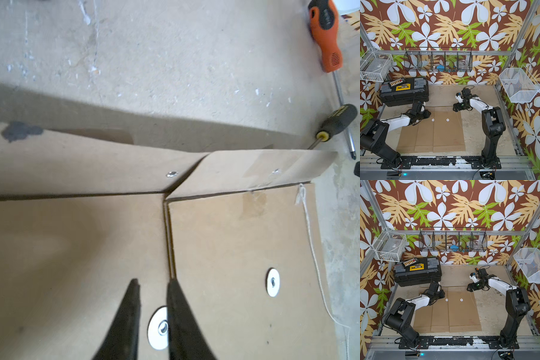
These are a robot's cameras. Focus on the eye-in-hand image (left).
Before approaching the orange screwdriver located at <326, 37>, the arm must first move 0.271 m to the right and 0.128 m up.
The fingertips would draw level with the orange screwdriver located at <326, 37> after a forward move of 0.315 m.
